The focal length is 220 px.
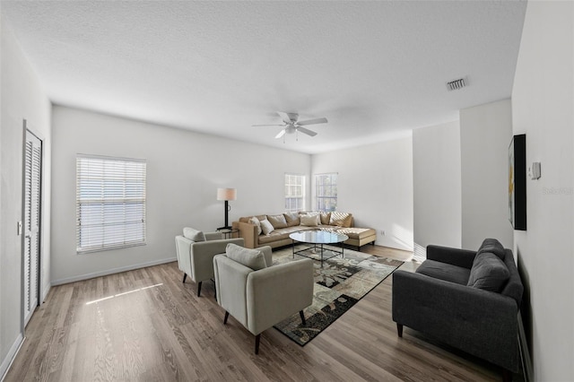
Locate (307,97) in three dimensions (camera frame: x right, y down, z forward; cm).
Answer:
(28, -132, 311)

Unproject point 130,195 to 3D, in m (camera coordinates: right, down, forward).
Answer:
(-2.82, 0.09, 3.99)

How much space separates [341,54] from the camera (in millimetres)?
2156

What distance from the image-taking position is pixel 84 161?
3574 mm

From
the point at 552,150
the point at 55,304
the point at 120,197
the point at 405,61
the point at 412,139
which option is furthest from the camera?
the point at 412,139

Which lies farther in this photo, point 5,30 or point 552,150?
point 5,30

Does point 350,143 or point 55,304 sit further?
point 350,143

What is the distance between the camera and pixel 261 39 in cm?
196

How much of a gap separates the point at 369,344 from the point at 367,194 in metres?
4.49

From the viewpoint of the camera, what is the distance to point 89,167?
11.8 feet

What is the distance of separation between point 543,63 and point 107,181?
5196mm

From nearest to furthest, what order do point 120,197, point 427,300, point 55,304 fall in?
point 427,300 → point 55,304 → point 120,197

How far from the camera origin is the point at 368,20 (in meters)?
1.73

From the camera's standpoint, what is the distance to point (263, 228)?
5203mm

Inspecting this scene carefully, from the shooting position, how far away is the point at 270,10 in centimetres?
165

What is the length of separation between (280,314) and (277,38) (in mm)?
2513

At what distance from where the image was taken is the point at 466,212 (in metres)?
3.49

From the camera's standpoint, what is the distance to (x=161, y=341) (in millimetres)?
2111

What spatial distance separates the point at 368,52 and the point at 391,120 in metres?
2.28

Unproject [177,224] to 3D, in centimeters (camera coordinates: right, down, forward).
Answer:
(-224, 69, 452)

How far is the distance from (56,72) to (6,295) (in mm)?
2311

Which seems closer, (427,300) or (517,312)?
(517,312)

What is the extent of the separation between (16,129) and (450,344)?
4251 millimetres
